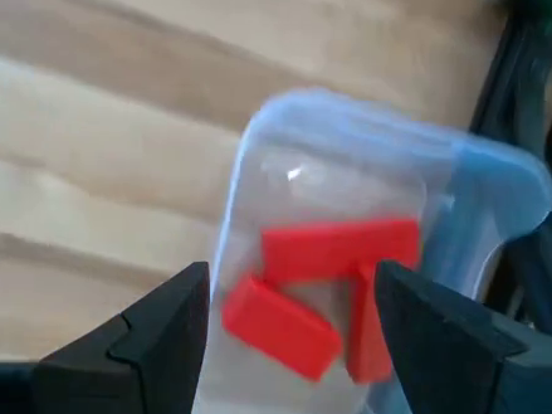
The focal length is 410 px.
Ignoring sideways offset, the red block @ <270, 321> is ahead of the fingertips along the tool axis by 0.083 metres.
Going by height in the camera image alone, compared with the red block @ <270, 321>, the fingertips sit higher.
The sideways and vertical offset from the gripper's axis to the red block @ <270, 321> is 0.003 metres left and 0.075 metres down.
